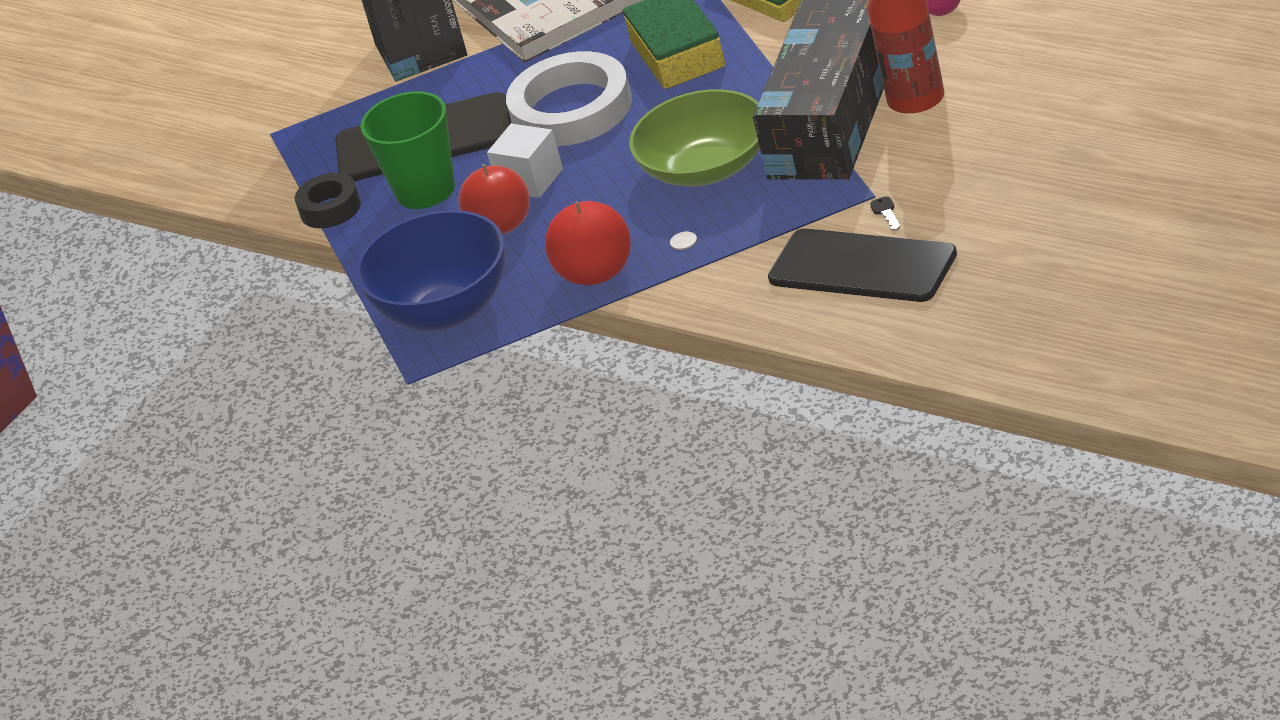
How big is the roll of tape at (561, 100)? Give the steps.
True size ~ 10.8 cm
Edges: (509, 113), (628, 84)
Size in pixels = sqrt((628 - 509)**2 + (113 - 84)**2) = 122 px
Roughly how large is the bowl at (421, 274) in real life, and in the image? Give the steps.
True size ~ 12.2 cm
Edges: (361, 289), (504, 254)
Size in pixels = sqrt((504 - 361)**2 + (289 - 254)**2) = 147 px
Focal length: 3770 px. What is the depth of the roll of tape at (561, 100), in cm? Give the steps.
Depth = focal length * true size / size in pixels = 3770 * 10.8 / 122 = 333.7 cm
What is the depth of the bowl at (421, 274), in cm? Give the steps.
Depth = focal length * true size / size in pixels = 3770 * 12.2 / 147 = 312.9 cm
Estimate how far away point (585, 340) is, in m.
4.421
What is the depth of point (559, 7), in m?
3.431
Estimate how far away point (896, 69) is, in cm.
319.4
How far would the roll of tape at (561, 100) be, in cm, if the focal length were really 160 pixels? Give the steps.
Depth = focal length * true size / size in pixels = 160 * 10.8 / 122 = 14.2 cm
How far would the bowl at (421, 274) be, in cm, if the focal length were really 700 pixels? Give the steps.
Depth = focal length * true size / size in pixels = 700 * 12.2 / 147 = 58.1 cm
